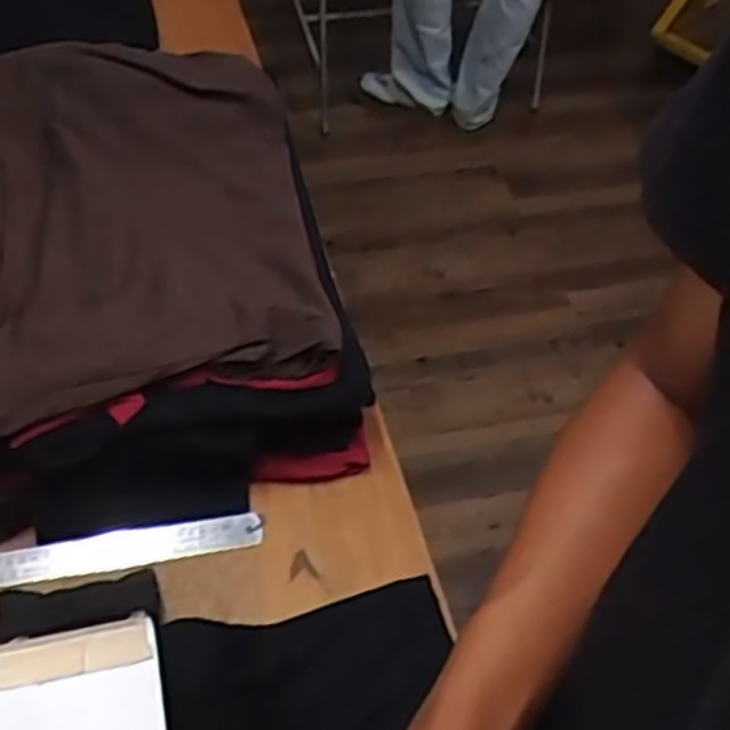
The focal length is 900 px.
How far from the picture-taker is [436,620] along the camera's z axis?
756 millimetres

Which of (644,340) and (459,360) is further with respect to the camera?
(459,360)

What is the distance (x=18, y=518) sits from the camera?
748mm

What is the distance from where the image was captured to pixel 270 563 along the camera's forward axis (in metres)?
0.775

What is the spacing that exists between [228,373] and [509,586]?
14.35 inches

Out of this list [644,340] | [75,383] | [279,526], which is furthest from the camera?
[279,526]

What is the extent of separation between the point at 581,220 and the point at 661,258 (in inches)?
8.75

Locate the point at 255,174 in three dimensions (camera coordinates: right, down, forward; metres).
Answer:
(-0.121, -0.210, 0.979)

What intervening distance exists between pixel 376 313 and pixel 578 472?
148.4 centimetres

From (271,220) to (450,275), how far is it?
1.178 m

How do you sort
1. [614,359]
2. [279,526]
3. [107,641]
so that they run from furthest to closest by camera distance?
[614,359] → [279,526] → [107,641]

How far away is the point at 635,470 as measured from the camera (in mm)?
461

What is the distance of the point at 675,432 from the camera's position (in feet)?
1.524

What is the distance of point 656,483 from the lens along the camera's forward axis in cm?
45.7

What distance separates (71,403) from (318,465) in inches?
9.03

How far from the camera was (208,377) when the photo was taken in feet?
2.424

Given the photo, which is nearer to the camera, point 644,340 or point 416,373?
point 644,340

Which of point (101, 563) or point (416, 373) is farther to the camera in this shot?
point (416, 373)

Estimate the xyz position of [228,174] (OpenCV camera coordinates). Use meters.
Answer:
(-0.150, -0.209, 0.975)

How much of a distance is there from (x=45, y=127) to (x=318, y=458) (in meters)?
0.451

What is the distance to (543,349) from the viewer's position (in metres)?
1.942

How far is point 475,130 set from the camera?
8.061 ft

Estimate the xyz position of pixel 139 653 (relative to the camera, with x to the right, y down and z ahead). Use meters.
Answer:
(-0.137, 0.174, 0.557)
